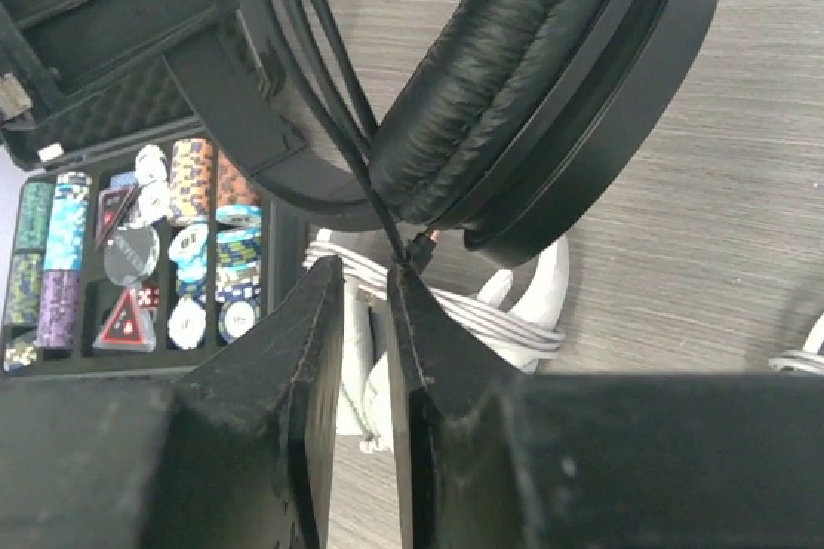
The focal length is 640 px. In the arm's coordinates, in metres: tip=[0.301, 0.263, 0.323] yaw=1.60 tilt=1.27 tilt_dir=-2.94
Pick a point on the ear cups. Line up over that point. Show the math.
Ear cups: at (555, 60)
Where the gripper would land: (605, 376)
Gap right in the image ~ 0.058 m, after correcting for the viewing angle (in raw pixels, the point is left of the landing spot)
Gap up in the image ~ 0.015 m
Image right, in the arm's axes = (cos(yaw), sin(yaw)) = (cos(1.60), sin(1.60)) = (-0.029, 1.000)
Image up, in the arm's axes = (-sin(yaw), cos(yaw)) = (-1.000, -0.029)
Move = gap right * image right + gap up * image up = 0.058 * (-0.029, 1.000) + 0.015 * (-1.000, -0.029) = (-0.017, 0.058) m
New position = tip + move = (0.301, 0.263) + (-0.017, 0.058) = (0.284, 0.321) m
Length of the move = sqrt((-0.017)**2 + 0.058**2) = 0.060 m
Already lined up (within 0.02 m)? 0.060 >= 0.02, so no
